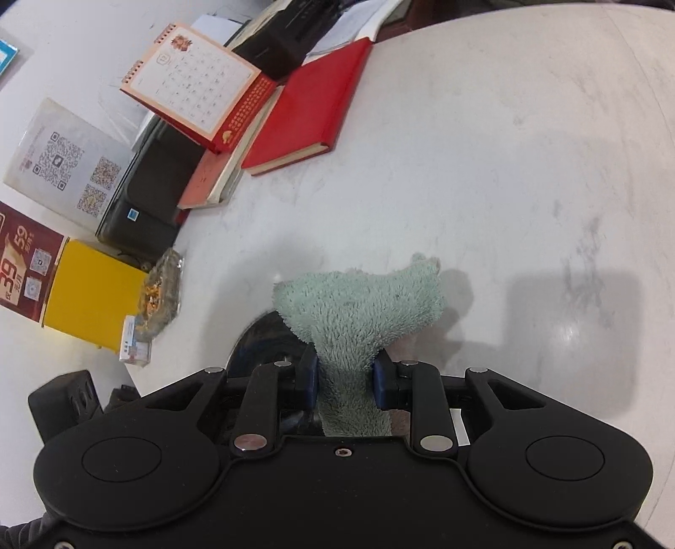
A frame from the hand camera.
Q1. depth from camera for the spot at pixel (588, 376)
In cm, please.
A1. Roughly 13.0 centimeters from the viewpoint.

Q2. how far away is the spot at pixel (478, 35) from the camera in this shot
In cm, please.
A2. Somewhere near 28.4 centimeters.

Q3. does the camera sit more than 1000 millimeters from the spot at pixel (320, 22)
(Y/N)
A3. N.

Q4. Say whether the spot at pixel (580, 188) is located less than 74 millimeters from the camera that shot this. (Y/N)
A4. N.

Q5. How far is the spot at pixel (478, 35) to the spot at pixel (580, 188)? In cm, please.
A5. 26.7 centimeters or so.

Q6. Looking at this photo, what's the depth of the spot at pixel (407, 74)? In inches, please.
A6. Around 13.2 inches.

